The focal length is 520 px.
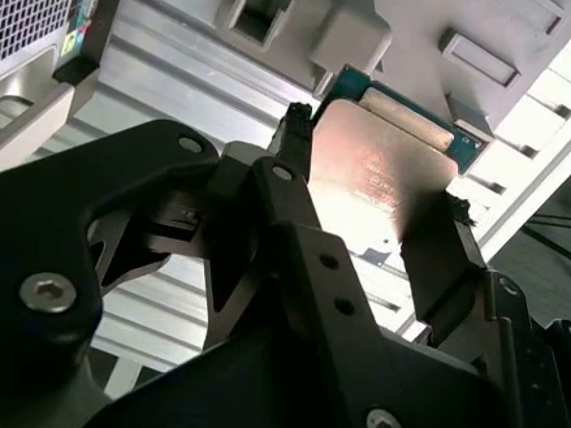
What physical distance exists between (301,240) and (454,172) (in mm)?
71

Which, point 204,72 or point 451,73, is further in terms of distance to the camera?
point 204,72

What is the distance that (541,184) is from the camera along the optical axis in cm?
41.1

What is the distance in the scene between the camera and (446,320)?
0.124 metres

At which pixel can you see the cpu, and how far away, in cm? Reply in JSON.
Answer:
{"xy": [372, 171], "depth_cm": 14.4}

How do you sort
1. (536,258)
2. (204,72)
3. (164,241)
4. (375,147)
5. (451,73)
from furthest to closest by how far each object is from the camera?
1. (536,258)
2. (204,72)
3. (451,73)
4. (375,147)
5. (164,241)

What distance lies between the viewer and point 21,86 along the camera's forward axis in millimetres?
308

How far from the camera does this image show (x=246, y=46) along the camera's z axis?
0.370 metres

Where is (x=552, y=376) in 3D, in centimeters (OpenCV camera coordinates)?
(4.6, 2.8, 8.6)

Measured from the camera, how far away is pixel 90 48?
14.54 inches

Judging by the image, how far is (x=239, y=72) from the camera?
0.387 m

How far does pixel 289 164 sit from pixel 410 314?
42.6 centimetres

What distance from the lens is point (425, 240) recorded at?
146mm

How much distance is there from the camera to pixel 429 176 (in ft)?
0.468

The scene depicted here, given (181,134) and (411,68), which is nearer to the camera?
(181,134)

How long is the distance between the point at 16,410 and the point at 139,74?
14.41 inches

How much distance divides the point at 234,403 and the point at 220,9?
341 millimetres

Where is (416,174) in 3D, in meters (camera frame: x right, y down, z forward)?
(0.037, -0.011, 0.143)
